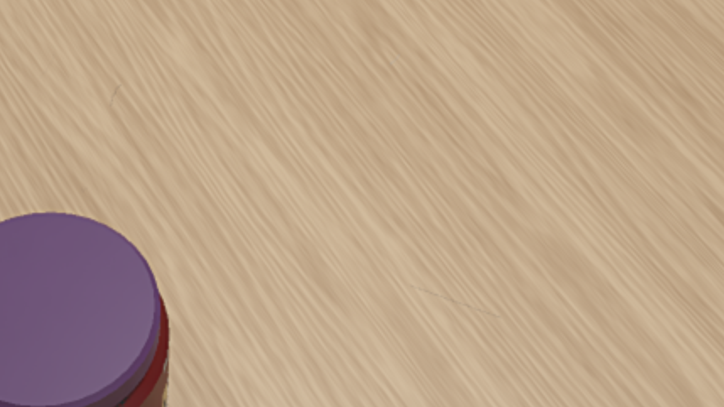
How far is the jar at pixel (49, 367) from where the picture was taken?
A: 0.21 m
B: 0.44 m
B
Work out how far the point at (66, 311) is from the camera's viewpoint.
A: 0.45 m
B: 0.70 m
A
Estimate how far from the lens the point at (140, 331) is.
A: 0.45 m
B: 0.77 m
A
